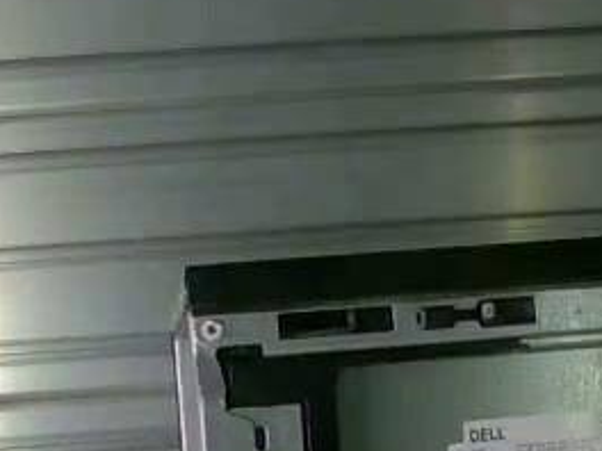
Relative to the camera, the point at (509, 178) sits at a depth of 40.1 centimeters.
The vector from the point at (509, 178) to the point at (334, 53) has a length of 9.1 centimeters.
The point at (206, 388) and the point at (381, 158) differ in depth, and the closer of them is the point at (206, 388).
